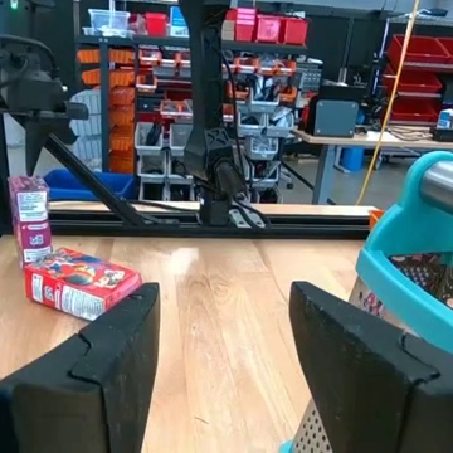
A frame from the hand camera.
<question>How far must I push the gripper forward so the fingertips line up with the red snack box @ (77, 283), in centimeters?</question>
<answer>32.2</answer>
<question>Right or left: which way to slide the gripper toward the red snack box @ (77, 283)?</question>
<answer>left</answer>
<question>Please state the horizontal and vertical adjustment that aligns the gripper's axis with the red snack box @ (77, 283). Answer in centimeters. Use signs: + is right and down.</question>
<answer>[-13.5, 16.9]</answer>
